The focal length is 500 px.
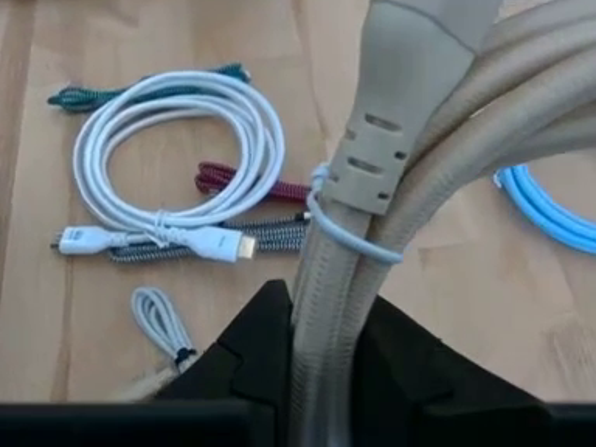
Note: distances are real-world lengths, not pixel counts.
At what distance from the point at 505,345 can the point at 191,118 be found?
272mm

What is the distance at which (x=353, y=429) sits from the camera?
8.6 centimetres

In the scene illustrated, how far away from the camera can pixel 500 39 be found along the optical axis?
3.02 inches

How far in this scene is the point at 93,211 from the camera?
33.0 centimetres

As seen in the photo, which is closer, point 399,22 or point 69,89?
point 399,22

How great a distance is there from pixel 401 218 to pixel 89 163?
1.023 feet

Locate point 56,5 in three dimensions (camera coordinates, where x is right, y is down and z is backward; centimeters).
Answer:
(-22.1, -20.0, -43.7)

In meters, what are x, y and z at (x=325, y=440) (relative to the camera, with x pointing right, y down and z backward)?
(0.004, 0.035, -0.083)

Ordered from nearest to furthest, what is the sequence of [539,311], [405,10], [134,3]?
[405,10]
[539,311]
[134,3]

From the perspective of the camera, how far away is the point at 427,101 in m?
0.072

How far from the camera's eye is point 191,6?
447mm

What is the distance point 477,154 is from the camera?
0.244 ft

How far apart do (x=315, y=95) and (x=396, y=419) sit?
36.7 cm

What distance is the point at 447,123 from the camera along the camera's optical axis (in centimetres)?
7.6

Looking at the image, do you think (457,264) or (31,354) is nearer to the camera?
(31,354)

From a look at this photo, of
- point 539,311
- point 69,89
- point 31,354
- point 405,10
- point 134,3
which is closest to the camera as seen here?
point 405,10

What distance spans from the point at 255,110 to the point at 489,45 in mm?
299

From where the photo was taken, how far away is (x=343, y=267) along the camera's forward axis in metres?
0.078

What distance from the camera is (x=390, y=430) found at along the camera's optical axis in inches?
2.69

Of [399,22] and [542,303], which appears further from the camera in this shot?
[542,303]

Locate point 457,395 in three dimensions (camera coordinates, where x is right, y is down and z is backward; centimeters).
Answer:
(1.9, 2.0, -6.1)

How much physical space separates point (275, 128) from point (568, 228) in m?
0.210

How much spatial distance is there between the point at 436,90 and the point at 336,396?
0.163ft
